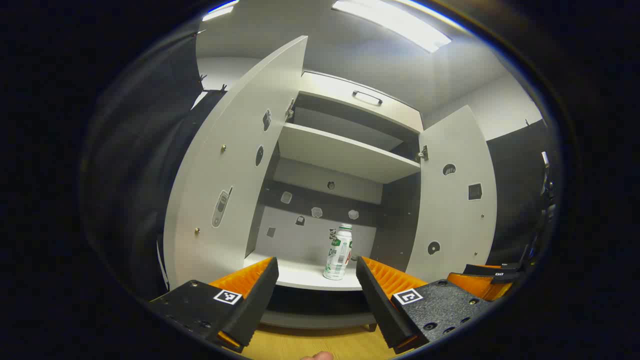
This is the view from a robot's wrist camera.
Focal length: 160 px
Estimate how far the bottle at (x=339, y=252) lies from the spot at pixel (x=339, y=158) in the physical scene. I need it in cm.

About 35.6 centimetres.

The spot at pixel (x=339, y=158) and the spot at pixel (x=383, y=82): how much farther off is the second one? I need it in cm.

About 60.2 centimetres.

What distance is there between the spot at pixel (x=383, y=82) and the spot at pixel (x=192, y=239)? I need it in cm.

About 173.0 centimetres.

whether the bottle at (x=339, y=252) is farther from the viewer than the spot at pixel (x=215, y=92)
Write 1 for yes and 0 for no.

0

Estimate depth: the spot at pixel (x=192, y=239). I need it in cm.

About 10.4 centimetres.

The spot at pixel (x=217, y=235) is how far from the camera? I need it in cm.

About 16.3 centimetres.

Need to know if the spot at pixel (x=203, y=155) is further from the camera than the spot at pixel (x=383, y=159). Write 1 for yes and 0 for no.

0

